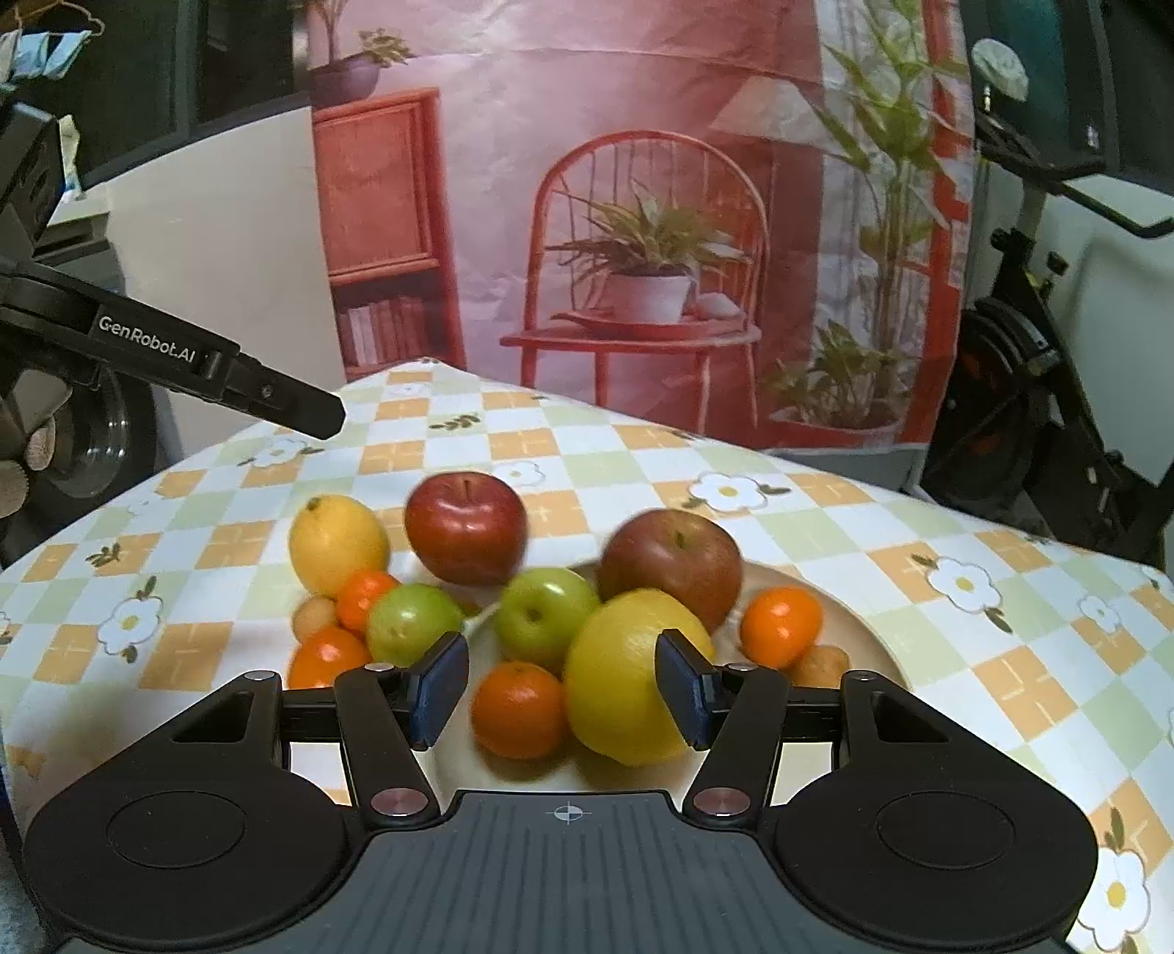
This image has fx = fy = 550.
If the arm carries something sideways from the green apple at pixel x=409, y=617 to the lemon at pixel x=617, y=713, which direction does it move across the picture, left or right?

right

Turn this photo 90° to the right: does the green apple at pixel x=409, y=617 end up above or below the lemon at pixel x=617, y=713?

above

